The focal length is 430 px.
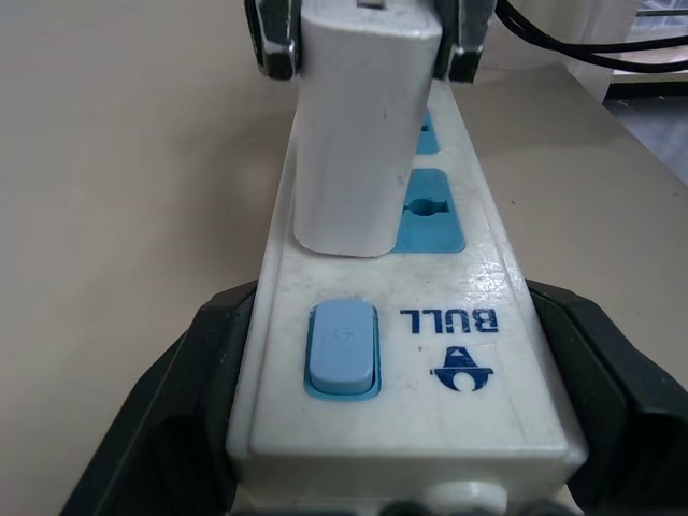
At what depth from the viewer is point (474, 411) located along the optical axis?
69 millimetres

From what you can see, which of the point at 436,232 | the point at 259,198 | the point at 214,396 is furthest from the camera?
the point at 259,198

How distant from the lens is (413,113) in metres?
0.071

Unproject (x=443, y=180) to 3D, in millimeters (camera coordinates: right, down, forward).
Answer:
(27, -22, 114)

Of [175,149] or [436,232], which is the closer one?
[436,232]

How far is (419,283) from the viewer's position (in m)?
0.089

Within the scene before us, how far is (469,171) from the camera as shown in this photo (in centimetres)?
11.9

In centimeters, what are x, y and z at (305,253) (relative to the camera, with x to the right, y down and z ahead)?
(-0.9, -0.2, 9.6)

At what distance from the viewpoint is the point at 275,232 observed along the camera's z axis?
102 mm

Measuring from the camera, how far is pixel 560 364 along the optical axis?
0.246 feet

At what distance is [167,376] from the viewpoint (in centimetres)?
6.6

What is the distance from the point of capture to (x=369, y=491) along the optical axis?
7.0 centimetres

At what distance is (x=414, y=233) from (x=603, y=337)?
0.045m

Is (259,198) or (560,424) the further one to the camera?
(259,198)

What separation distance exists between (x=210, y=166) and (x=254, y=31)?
11.8 cm

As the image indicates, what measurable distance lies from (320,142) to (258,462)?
0.180ft

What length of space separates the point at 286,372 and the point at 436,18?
6.3 centimetres

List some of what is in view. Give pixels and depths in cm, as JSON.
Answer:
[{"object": "pale blue rocker switch", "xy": [342, 346], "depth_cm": 7.4}, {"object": "white charger", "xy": [360, 119], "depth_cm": 7.0}, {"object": "power strip", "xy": [400, 324], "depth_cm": 8.2}]
